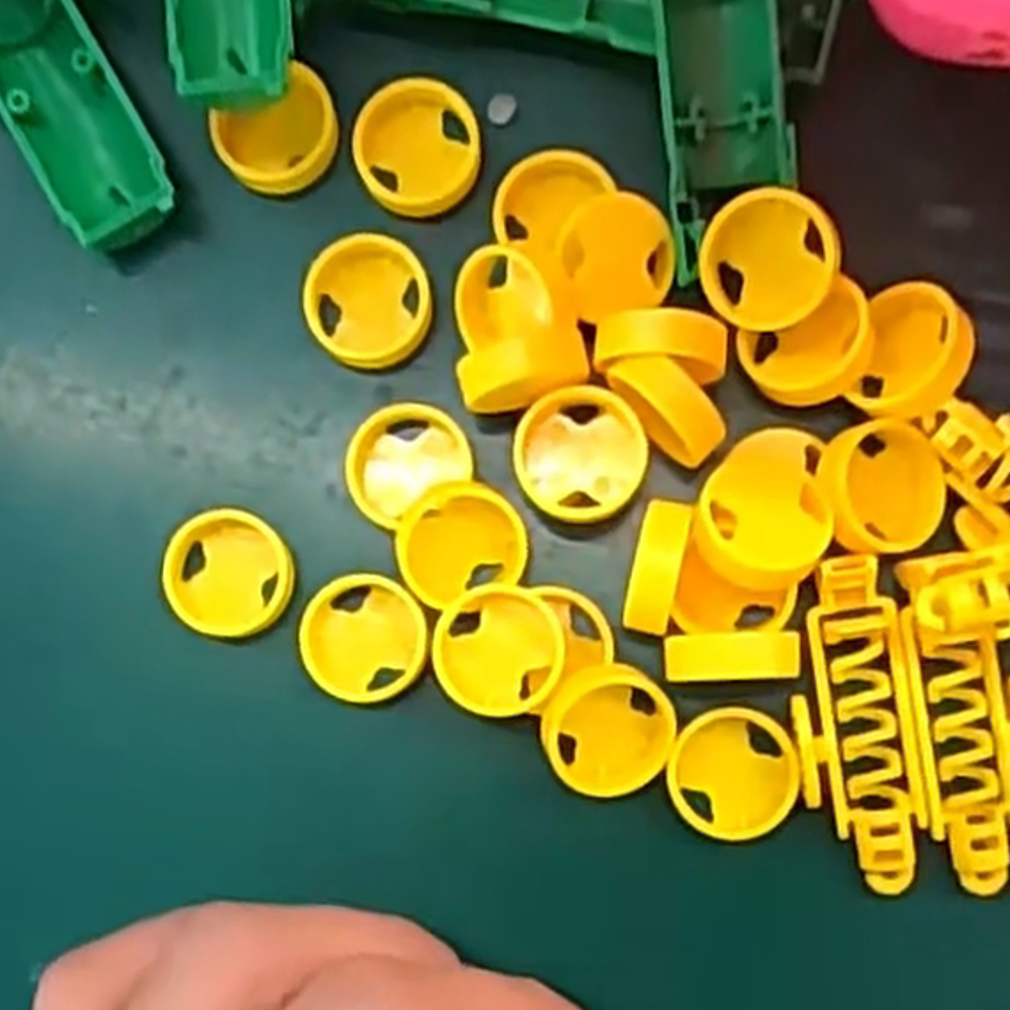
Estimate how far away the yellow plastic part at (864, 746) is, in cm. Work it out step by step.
Edges: (842, 556), (887, 897)
Actual size ≈ 5.0 cm
Size in the image = √((887 - 842)² + (897 - 556)²) = 344 px
Focal length ≈ 1340 px
Distance = focal length · actual size / size in the image = 1340 · 5.0 / 344 = 19.5 cm
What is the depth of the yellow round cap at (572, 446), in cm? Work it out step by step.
Edges: (580, 385), (580, 526)
Actual size ≈ 2.1 cm
Size in the image = 526 - 385 = 141 px
Distance = focal length · actual size / size in the image = 1340 · 2.1 / 141 = 20.0 cm
